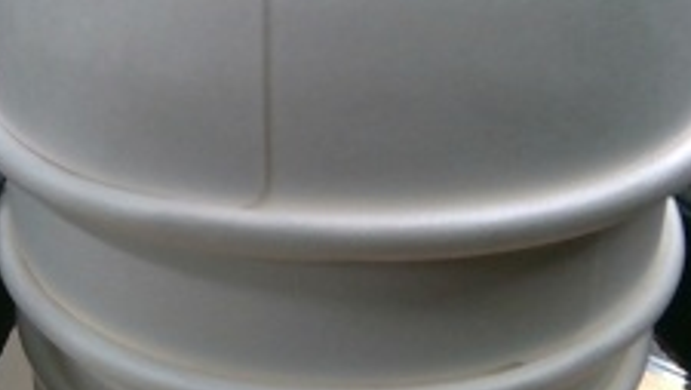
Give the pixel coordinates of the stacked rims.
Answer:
(336, 228)

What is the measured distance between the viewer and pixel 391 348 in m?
0.06

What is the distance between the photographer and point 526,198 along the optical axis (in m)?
0.05

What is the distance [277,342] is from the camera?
54mm

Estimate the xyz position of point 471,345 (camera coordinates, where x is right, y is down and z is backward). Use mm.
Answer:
(10, 12, -58)

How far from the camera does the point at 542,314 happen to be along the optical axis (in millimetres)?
61

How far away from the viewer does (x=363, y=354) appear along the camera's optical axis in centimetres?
5.5

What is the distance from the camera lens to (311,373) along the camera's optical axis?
5.5 centimetres

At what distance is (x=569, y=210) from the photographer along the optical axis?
0.05m

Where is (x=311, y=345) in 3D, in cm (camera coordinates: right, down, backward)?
(-0.3, 1.2, -5.4)

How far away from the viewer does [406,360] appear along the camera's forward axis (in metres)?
0.06
